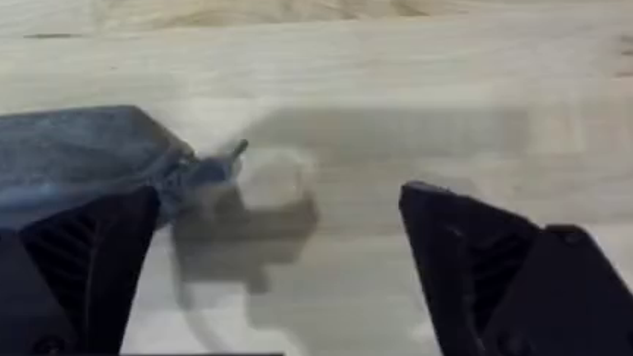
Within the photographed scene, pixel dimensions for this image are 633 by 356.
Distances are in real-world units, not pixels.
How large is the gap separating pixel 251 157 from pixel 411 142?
100 mm

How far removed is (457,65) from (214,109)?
154 mm

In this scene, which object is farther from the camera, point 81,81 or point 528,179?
point 528,179

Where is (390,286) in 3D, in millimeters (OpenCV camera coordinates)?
(45, 67, 338)

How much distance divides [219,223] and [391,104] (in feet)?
0.427

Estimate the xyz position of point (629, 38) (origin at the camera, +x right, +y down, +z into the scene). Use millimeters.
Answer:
(195, -87, 347)

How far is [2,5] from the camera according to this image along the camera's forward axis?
1.041 feet

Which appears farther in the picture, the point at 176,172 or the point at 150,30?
the point at 150,30

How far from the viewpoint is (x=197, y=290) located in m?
0.329

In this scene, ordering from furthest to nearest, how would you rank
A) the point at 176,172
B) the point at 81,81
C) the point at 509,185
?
the point at 509,185
the point at 81,81
the point at 176,172

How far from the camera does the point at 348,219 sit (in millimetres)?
335

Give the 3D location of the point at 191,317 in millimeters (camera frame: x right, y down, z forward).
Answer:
(-78, 86, 329)

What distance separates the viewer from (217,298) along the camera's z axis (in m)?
0.330

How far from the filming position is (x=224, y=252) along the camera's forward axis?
33.0 centimetres

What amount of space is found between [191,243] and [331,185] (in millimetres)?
94

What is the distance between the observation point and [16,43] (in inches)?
12.53

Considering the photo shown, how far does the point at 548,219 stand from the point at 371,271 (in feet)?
0.377

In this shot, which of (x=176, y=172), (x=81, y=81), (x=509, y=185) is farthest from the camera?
(x=509, y=185)

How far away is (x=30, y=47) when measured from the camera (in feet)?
1.046

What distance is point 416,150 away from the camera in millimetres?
338

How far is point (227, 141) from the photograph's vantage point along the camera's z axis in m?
0.329

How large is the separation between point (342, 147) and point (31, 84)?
19.7 cm

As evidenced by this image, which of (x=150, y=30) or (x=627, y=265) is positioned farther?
(x=627, y=265)
